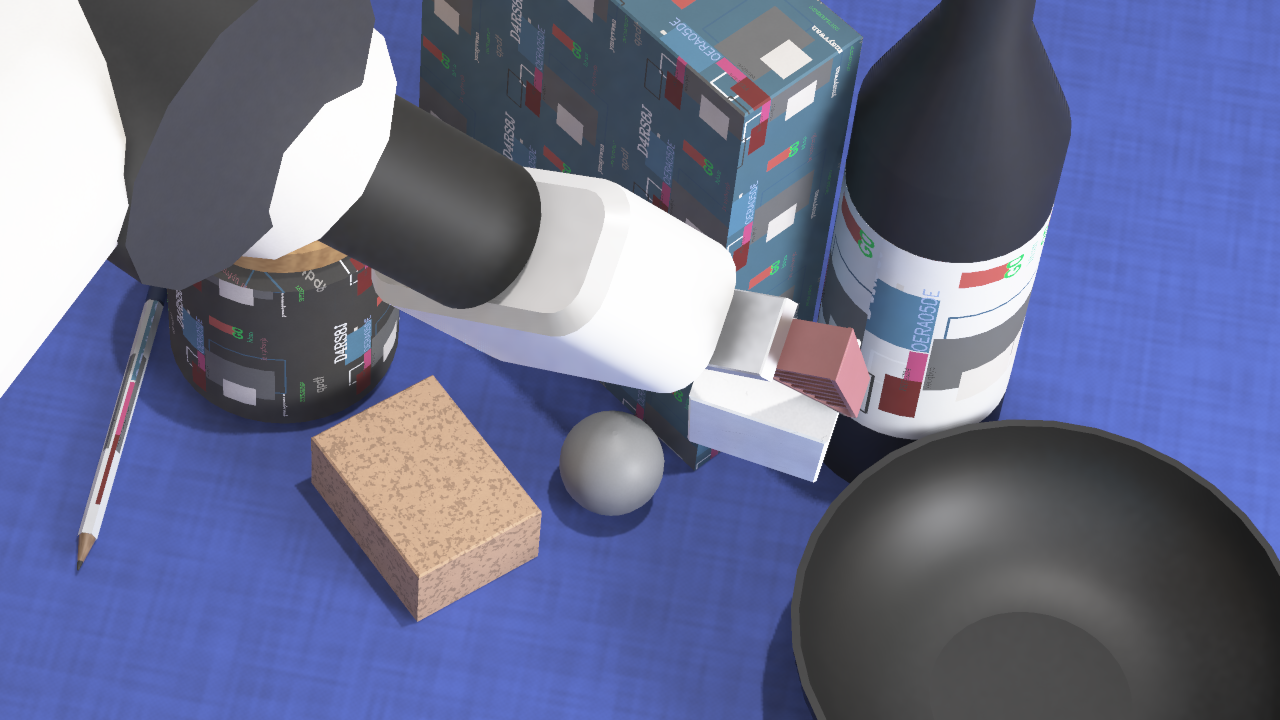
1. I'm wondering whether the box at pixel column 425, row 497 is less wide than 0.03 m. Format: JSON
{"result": false}
